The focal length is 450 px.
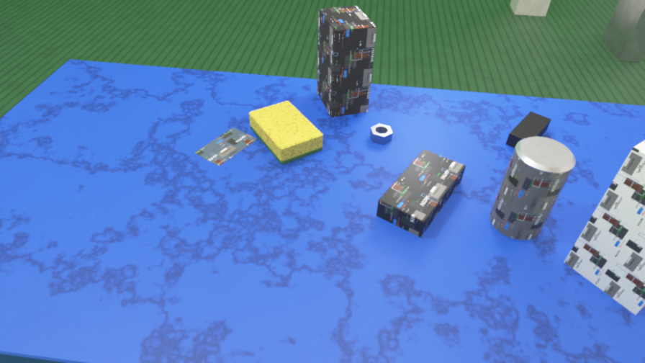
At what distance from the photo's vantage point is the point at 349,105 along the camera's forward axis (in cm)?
77.5

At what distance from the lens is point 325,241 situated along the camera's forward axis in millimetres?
572

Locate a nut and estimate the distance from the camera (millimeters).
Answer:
(381, 134), 719 millimeters

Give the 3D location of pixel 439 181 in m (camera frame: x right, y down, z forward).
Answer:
(0.160, 0.000, 0.615)

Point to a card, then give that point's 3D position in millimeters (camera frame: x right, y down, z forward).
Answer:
(225, 146), at (-153, -55, 713)

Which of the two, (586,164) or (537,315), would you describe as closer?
(537,315)

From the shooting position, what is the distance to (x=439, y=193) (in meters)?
0.60

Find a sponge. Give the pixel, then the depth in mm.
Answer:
(286,132), 691 mm

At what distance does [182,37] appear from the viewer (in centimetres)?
243.2

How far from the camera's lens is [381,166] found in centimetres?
68.5

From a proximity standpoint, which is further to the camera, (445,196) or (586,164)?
(586,164)

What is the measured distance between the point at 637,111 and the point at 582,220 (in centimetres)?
35.4

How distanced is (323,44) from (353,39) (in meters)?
0.07

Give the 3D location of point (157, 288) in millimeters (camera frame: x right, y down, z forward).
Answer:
(-188, 122, 514)

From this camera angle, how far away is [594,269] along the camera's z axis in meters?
0.52

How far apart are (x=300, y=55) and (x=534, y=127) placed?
67.82 inches

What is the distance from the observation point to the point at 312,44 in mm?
2401

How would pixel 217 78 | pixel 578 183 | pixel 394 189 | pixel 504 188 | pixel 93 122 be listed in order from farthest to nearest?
1. pixel 217 78
2. pixel 93 122
3. pixel 578 183
4. pixel 394 189
5. pixel 504 188

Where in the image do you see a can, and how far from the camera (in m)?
(530,186), 0.521 m

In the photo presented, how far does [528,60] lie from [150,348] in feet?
7.75

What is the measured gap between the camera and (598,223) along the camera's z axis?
49.7 cm
